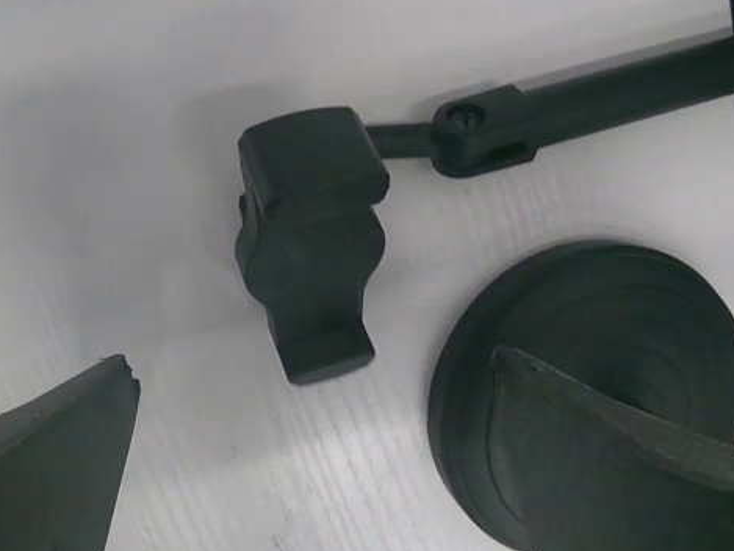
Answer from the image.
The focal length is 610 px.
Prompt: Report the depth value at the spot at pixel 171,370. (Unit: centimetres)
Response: The depth of the spot at pixel 171,370 is 17.9 centimetres.

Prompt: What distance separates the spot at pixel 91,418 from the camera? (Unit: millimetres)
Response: The distance from the camera to the spot at pixel 91,418 is 116 millimetres.

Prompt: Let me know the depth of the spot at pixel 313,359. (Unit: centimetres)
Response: The estimated depth of the spot at pixel 313,359 from the camera is 16.3 centimetres.

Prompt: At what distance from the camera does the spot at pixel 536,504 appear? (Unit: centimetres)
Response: The range from the camera to the spot at pixel 536,504 is 12.3 centimetres.

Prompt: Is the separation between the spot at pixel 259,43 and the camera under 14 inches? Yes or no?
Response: Yes.

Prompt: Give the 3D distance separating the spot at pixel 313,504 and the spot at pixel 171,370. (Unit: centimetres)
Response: The vector from the spot at pixel 313,504 to the spot at pixel 171,370 has a length of 6.5 centimetres.

